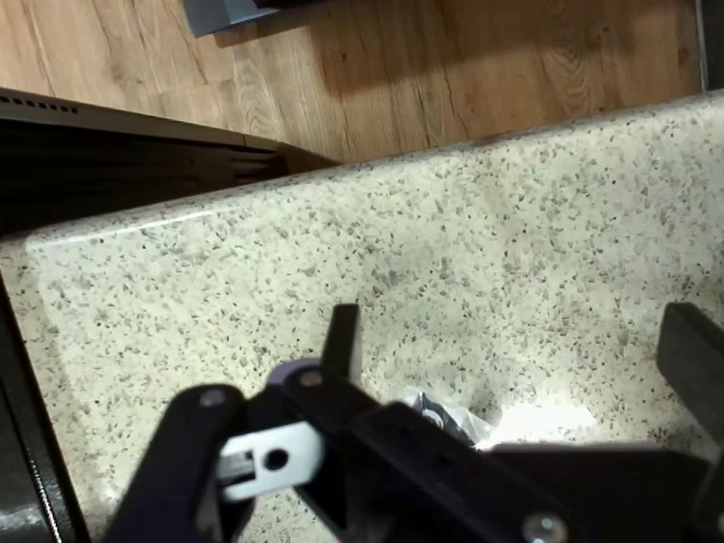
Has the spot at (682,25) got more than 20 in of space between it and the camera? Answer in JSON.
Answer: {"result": true}
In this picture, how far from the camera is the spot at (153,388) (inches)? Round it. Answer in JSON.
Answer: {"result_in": 14}
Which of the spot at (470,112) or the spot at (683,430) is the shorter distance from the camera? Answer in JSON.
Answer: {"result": "spot at (683,430)"}
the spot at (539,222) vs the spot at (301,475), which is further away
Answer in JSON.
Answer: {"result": "spot at (539,222)"}
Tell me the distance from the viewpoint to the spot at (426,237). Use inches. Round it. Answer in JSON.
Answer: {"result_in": 13}
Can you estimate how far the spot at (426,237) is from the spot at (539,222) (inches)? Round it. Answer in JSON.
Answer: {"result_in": 3}
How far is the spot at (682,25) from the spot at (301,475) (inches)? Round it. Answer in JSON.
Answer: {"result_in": 52}
